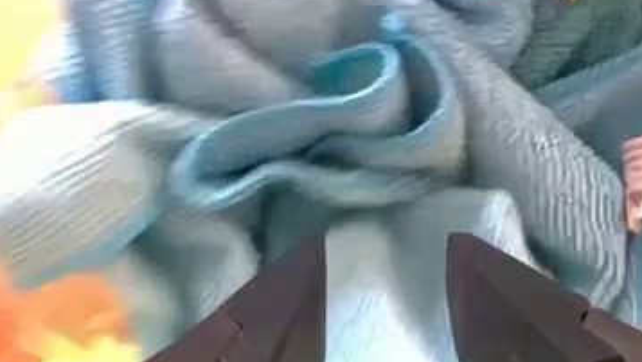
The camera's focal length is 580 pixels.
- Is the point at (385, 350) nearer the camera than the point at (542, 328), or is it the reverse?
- The point at (542, 328).
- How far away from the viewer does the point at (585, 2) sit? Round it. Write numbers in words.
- Thirteen centimetres.
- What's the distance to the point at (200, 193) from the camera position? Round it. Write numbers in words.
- Thirteen centimetres.
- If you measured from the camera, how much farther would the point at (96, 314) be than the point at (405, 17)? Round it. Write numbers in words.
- Twelve centimetres.
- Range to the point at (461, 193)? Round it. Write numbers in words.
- Thirteen centimetres.
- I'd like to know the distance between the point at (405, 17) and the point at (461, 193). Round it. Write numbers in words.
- Four centimetres.
